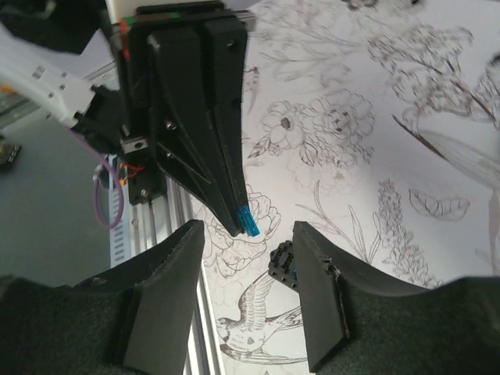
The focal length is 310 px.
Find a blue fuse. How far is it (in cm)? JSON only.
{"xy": [248, 223], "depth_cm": 19.0}
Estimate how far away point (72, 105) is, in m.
0.41
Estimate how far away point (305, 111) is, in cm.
49.2
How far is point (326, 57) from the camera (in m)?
0.52
